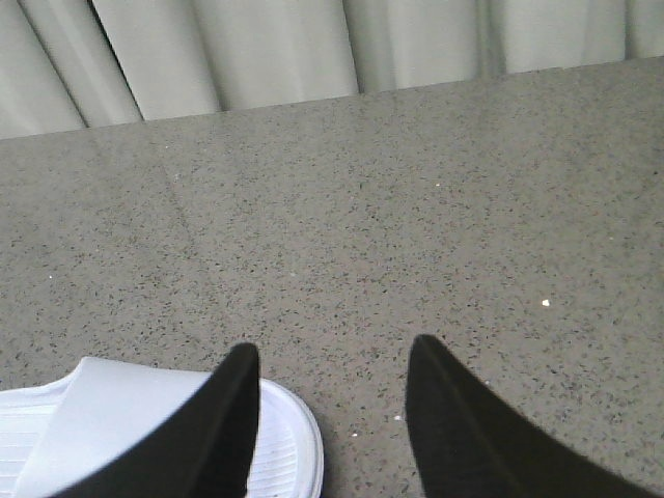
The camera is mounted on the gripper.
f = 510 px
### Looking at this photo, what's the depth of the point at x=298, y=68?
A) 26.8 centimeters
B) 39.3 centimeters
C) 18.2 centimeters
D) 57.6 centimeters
D)

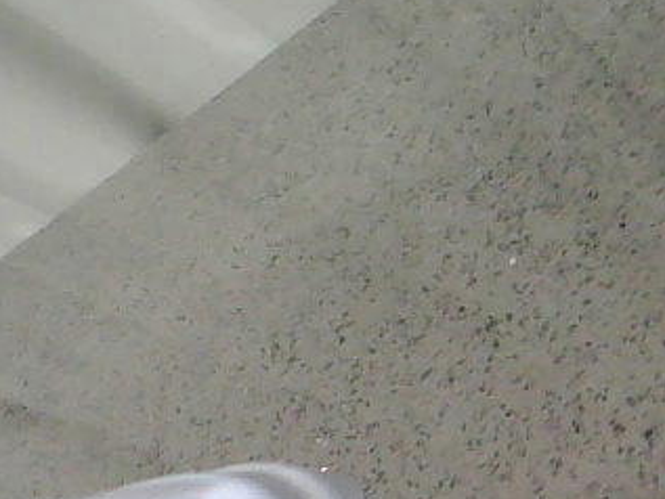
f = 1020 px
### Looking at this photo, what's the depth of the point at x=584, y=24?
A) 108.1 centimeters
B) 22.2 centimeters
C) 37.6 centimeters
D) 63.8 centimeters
C)

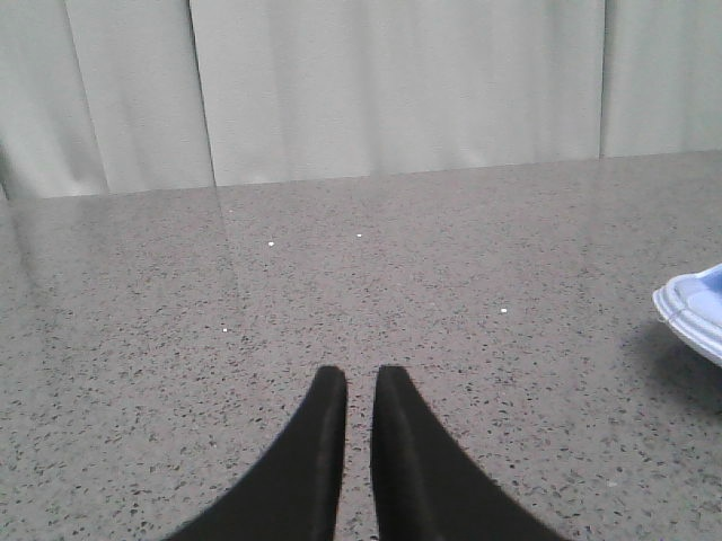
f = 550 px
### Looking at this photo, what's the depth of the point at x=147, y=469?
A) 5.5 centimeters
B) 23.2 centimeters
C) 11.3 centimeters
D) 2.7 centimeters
B)

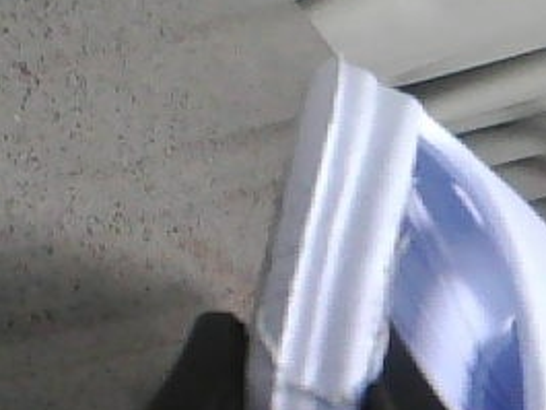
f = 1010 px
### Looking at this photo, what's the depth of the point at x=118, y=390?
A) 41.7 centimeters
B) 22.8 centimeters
A)

